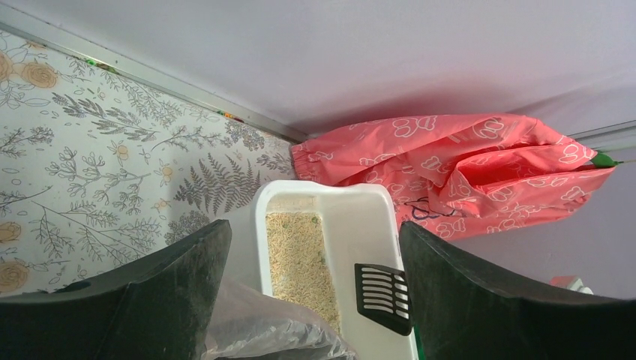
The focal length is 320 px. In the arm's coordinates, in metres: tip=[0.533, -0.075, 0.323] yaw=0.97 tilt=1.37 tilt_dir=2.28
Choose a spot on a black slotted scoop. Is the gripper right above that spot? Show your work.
Black slotted scoop: at (382, 298)
Going straight down, the gripper lands at: (87, 269)
Offset right in the image ≈ 0.384 m
Offset up in the image ≈ -0.021 m
Image right, in the arm's axes = (cos(yaw), sin(yaw)) = (cos(0.97), sin(0.97)) = (0.565, 0.825)
Image up, in the arm's axes = (-sin(yaw), cos(yaw)) = (-0.825, 0.565)
Move = offset right * image right + offset up * image up = 0.384 * (0.565, 0.825) + (-0.021) * (-0.825, 0.565) = (0.234, 0.305) m
New position = tip + move = (0.533, -0.075) + (0.234, 0.305) = (0.767, 0.230) m
Distance to move = sqrt(0.234^2 + 0.305^2) = 0.384 m
Lined up (within 0.02 m)? 0.384 >= 0.02, so no
